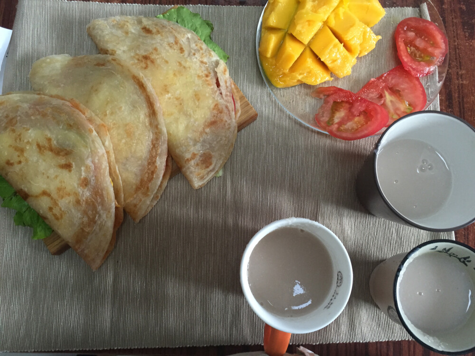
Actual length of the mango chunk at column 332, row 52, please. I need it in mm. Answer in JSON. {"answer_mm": 49}
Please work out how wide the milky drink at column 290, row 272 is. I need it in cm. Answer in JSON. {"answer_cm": 7.0}
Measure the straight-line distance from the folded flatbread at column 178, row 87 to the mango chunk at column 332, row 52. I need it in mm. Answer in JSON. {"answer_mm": 145}
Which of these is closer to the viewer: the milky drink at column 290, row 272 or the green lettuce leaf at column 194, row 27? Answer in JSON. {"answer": "milky drink"}
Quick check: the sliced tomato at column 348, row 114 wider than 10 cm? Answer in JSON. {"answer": false}
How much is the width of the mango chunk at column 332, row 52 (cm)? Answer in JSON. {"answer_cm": 2.4}
